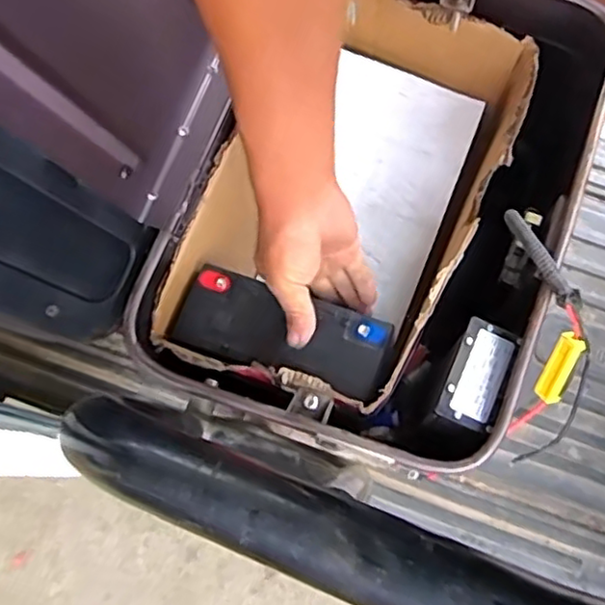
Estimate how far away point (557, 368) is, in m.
0.558
